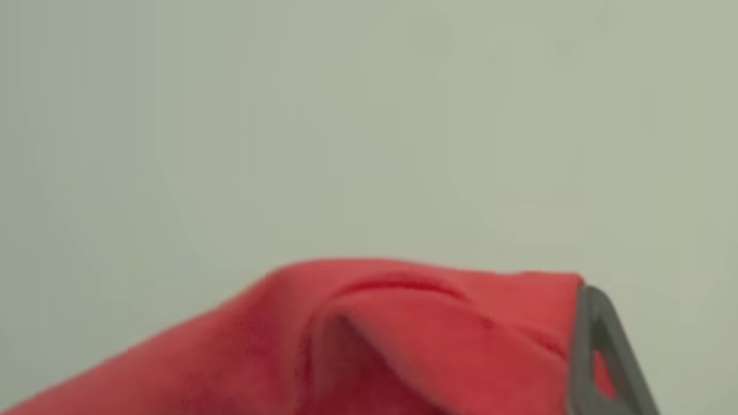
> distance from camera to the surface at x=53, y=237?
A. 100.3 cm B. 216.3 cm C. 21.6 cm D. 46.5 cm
D. 46.5 cm
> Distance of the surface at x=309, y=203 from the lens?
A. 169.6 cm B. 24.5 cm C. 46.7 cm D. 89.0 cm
C. 46.7 cm
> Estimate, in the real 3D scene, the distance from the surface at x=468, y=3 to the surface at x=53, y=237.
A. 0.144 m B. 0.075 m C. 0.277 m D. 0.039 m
C. 0.277 m
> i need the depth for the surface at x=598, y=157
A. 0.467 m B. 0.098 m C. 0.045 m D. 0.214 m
A. 0.467 m
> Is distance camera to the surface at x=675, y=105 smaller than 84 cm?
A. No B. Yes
B. Yes
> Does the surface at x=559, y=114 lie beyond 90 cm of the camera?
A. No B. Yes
A. No
